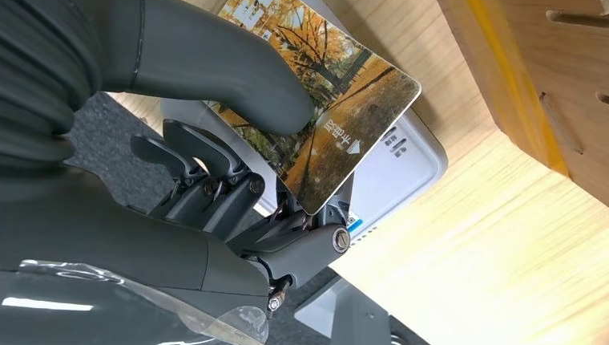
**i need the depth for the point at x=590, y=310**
around 26.9 cm

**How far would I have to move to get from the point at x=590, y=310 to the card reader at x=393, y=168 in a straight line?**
around 23.3 cm

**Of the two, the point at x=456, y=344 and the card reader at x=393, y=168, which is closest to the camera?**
the card reader at x=393, y=168

